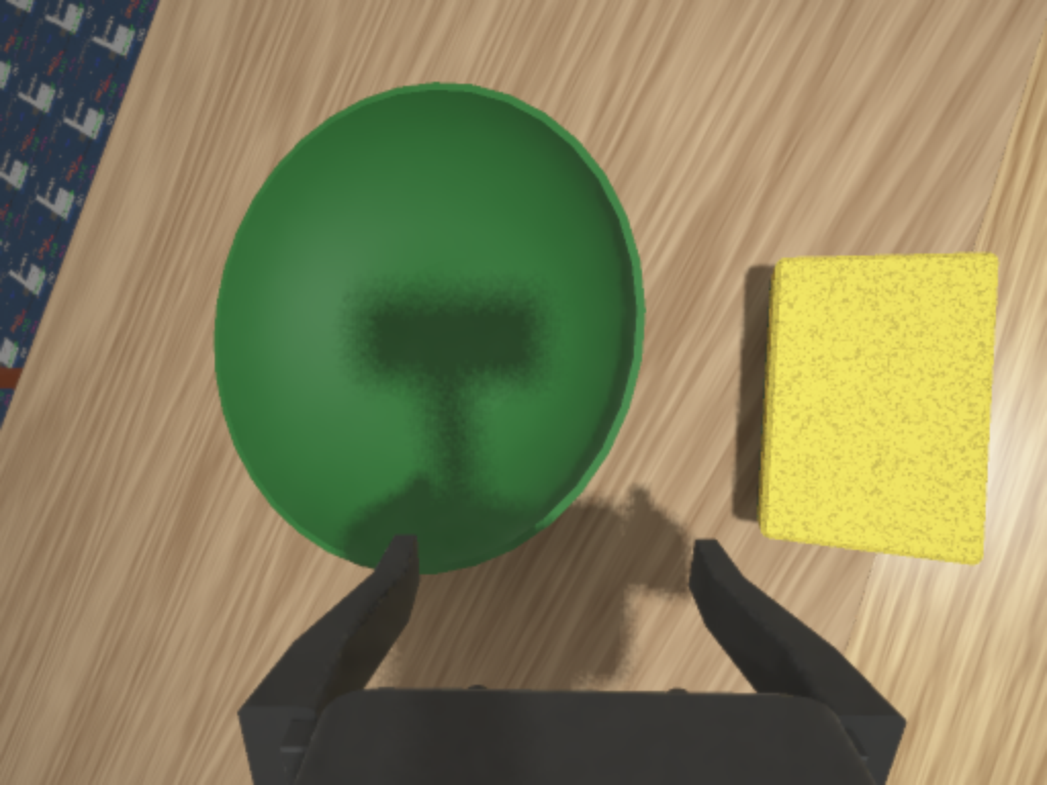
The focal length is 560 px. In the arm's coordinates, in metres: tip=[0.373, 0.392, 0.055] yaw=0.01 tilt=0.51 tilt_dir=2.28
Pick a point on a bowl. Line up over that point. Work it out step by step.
Bowl: pixel (430, 326)
Spot straight below the gripper: (612, 510)
Error right in the image ≈ -0.090 m
Error up in the image ≈ 0.084 m
Image right, in the arm's axes = (cos(yaw), sin(yaw)) = (cos(0.01), sin(0.01)) = (1.000, 0.010)
Image up, in the arm's axes = (-sin(yaw), cos(yaw)) = (-0.010, 1.000)
Move = error right · image right + error up · image up = -0.090 · (1.000, 0.010) + 0.084 · (-0.010, 1.000) = (-0.091, 0.083) m
New position = tip + move = (0.373, 0.392) + (-0.091, 0.083) = (0.282, 0.475) m
Length of the move = √((-0.091)² + 0.083²) = 0.123 m
Lined up before the move (within 0.02 m)? 0.123 ≥ 0.02, so no
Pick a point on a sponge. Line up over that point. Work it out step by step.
Sponge: pixel (880, 403)
Spot straight below the gripper: (612, 510)
Error right in the image ≈ 0.095 m
Error up in the image ≈ 0.048 m
Image right, in the arm's axes = (cos(yaw), sin(yaw)) = (cos(0.01), sin(0.01)) = (1.000, 0.010)
Image up, in the arm's axes = (-sin(yaw), cos(yaw)) = (-0.010, 1.000)
Move = error right · image right + error up · image up = 0.095 · (1.000, 0.010) + 0.048 · (-0.010, 1.000) = (0.095, 0.049) m
New position = tip + move = (0.373, 0.392) + (0.095, 0.049) = (0.468, 0.441) m
Length of the move = √(0.095² + 0.049²) = 0.107 m
Lined up before the move (within 0.02 m)? 0.107 ≥ 0.02, so no
